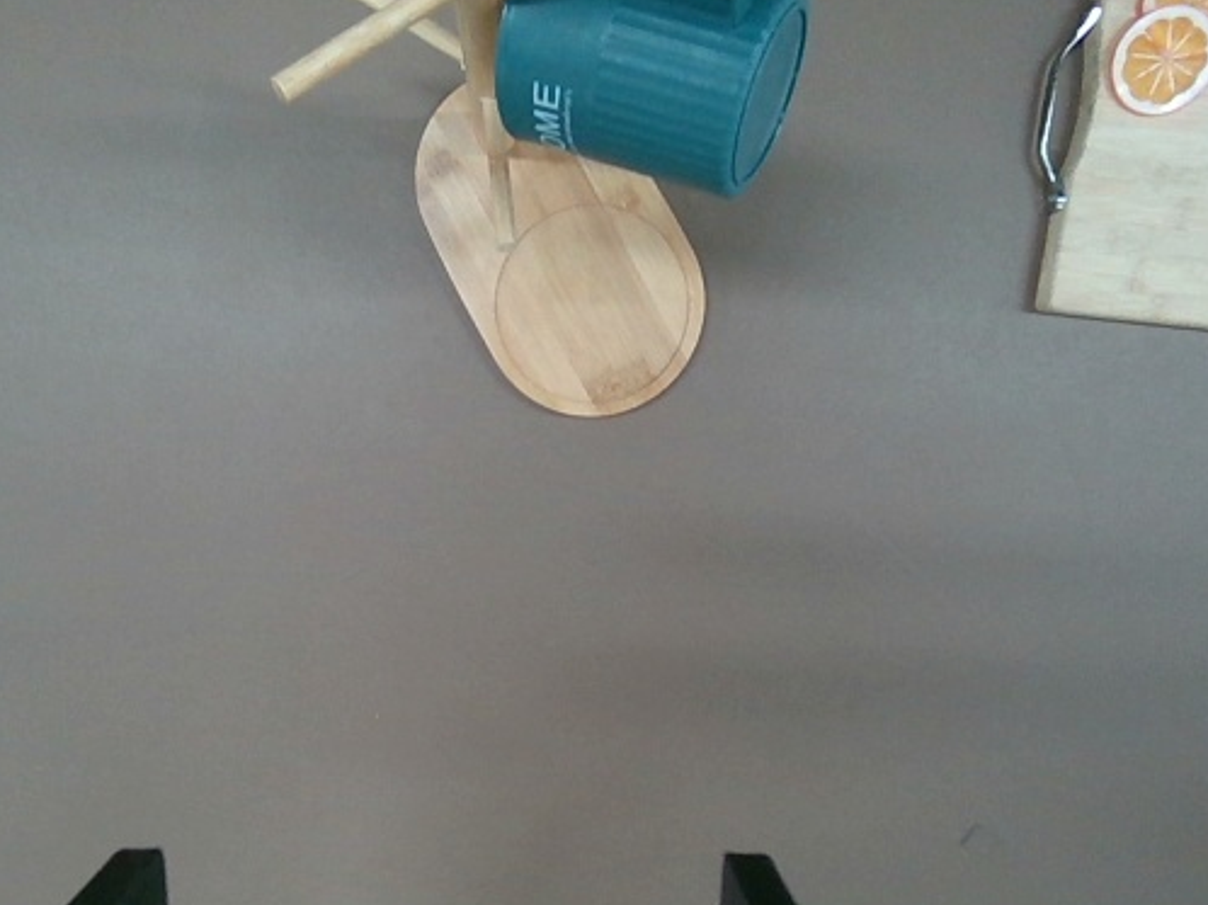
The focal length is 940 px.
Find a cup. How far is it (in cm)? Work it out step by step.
Pixel: (653, 71)
Edge pixels: (502, 19), (794, 92)
Size in the image = √((794 - 502)² + (92 - 19)²) = 301 px
Actual size ≈ 11.7 cm
Depth = focal length · actual size / size in the image = 940 · 11.7 / 301 = 36.5 cm
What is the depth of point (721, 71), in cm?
32.5
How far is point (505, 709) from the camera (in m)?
0.632
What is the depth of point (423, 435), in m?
0.602
